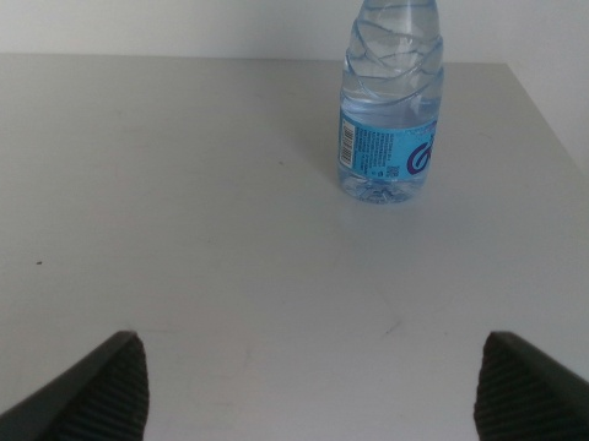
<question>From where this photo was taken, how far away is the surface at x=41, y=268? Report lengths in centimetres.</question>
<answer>34.0 cm</answer>
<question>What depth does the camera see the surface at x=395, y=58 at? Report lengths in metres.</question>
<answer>0.330 m</answer>
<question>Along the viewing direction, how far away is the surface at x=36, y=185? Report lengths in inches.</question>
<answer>16.2 in</answer>
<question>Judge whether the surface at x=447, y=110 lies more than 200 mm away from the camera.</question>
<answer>yes</answer>
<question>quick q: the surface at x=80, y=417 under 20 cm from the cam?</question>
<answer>yes</answer>
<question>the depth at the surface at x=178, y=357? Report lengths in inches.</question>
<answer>11.4 in</answer>
